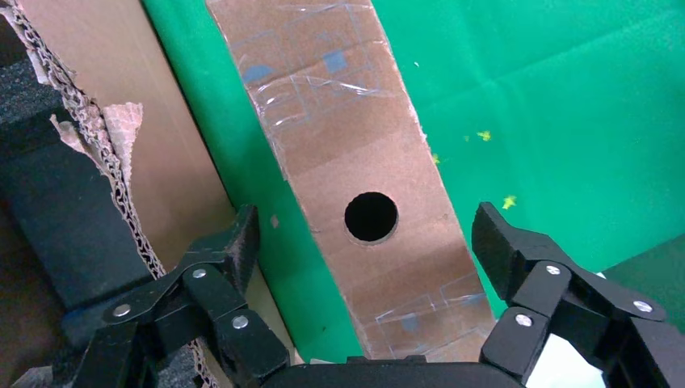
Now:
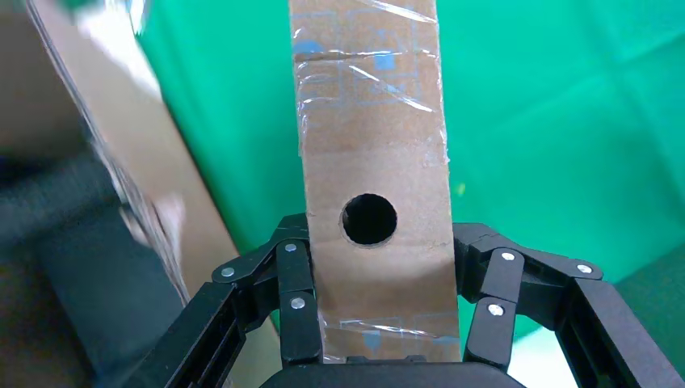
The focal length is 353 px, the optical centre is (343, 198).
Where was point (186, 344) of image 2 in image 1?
on the gripper
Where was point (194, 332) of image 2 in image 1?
on the gripper
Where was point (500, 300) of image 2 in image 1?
on the gripper
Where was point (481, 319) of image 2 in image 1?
on the gripper
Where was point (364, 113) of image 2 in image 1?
moved
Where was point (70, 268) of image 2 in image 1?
[20, 175]
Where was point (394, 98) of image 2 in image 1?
moved
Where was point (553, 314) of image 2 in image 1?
on the gripper
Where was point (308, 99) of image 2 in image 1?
moved
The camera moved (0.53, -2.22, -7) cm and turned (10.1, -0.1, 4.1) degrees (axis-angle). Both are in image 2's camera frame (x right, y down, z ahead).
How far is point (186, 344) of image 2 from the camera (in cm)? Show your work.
Same point in image 1: it moves with the camera, so can't triangulate
Depth by eye ~ 8.4 cm
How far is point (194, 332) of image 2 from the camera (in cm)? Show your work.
Same point in image 1: it moves with the camera, so can't triangulate
Depth by eye ~ 8.8 cm
